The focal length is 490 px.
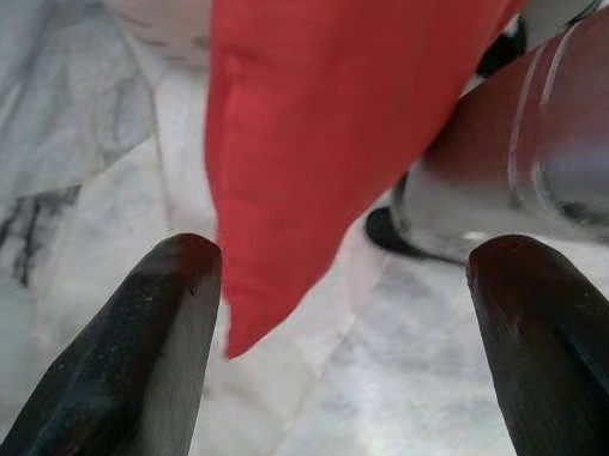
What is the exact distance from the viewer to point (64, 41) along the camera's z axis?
80.4cm

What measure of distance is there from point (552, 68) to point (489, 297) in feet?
0.353

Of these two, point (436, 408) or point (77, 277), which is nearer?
point (436, 408)

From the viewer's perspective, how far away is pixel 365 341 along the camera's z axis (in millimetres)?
680

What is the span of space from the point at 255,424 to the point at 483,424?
12.59 inches

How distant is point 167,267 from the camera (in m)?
0.081

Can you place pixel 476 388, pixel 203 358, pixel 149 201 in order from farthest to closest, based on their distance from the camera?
pixel 149 201 > pixel 476 388 > pixel 203 358

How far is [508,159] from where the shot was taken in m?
0.179

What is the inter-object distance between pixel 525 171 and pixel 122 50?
756 mm

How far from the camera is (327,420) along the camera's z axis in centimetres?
68.7

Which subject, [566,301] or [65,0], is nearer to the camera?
[566,301]

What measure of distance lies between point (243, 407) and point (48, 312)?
0.361 meters

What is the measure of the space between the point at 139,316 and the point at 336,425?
26.65 inches

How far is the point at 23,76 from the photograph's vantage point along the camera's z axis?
816 mm

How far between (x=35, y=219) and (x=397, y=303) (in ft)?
1.961

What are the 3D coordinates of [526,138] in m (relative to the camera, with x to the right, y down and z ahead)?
(0.078, -0.032, 0.168)

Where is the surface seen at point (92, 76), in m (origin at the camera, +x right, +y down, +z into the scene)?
(-0.343, -0.247, 0.783)

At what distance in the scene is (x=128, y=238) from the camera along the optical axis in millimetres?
759

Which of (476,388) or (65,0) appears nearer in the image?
(476,388)

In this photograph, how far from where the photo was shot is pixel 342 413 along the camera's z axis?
683 millimetres

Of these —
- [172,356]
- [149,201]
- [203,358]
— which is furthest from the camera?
[149,201]

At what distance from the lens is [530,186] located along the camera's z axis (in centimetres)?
16.8

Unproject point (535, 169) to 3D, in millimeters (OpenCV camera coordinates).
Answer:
(79, -20, 164)
